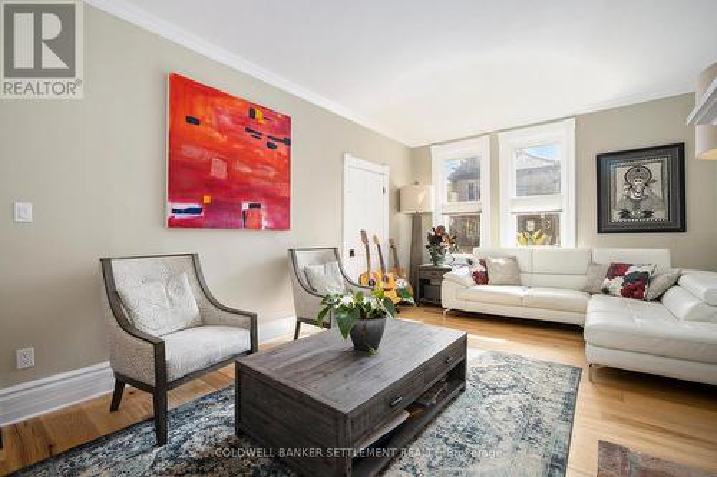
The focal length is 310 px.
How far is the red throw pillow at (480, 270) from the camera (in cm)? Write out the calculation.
Endpoints: (479, 259), (483, 285)
True size: about 34.5 cm
Size in the image = sqrt((483 - 479)^2 + (285 - 259)^2) = 26 px
Depth = focal length * true size / size in the image = 310 * 34.5 / 26 = 411.3 cm
